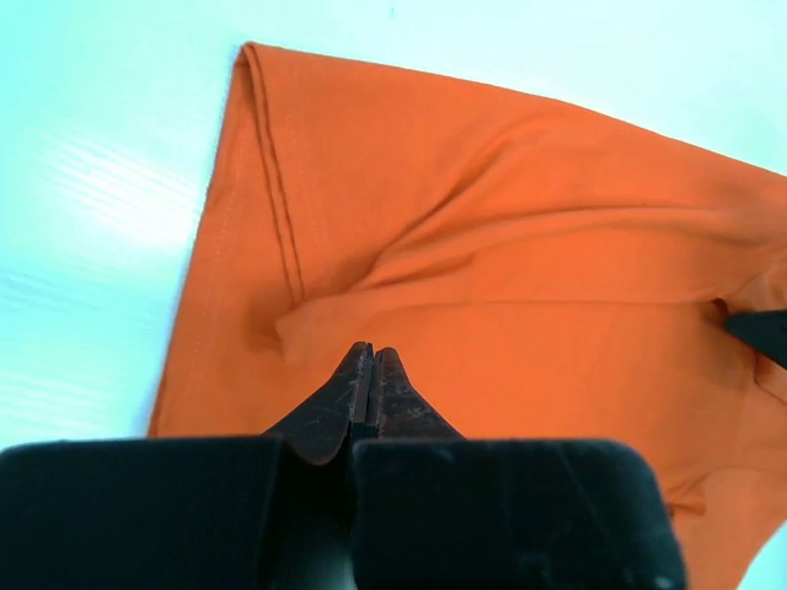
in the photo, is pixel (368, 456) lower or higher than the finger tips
Lower.
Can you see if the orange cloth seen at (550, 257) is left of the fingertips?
Nope.
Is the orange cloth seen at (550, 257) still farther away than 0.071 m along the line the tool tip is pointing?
Yep.
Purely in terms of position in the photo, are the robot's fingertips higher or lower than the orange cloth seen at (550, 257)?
Lower.
